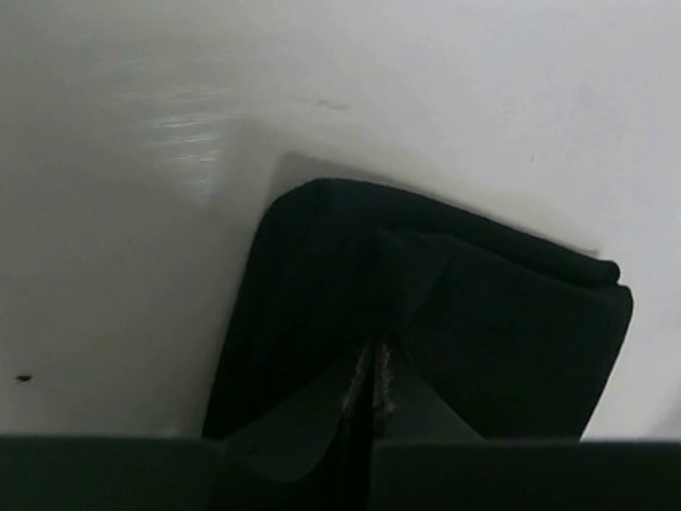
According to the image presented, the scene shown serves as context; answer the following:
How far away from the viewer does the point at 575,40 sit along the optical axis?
173mm

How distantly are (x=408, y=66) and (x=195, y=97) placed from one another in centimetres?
5.0

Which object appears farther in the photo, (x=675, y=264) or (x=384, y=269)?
(x=675, y=264)

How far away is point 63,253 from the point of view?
0.345ft

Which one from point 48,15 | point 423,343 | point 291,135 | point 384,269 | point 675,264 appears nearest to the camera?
point 48,15

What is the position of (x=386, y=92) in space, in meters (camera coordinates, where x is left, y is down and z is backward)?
(-0.010, -0.035, -0.135)

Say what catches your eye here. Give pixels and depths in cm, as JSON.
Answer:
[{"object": "clothing", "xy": [514, 331], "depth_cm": 18.9}]

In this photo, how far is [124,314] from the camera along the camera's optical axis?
11.6cm

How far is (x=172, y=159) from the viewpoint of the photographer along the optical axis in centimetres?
11.1

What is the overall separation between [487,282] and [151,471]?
0.486ft

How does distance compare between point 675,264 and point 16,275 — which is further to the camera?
point 675,264

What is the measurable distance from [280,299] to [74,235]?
42mm

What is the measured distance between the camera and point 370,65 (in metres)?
0.13

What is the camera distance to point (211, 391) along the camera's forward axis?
135mm

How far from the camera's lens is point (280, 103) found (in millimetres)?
120

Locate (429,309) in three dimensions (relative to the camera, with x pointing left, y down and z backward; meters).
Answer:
(-0.023, 0.014, -0.163)

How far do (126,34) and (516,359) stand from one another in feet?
0.48

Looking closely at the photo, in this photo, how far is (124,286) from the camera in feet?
0.38
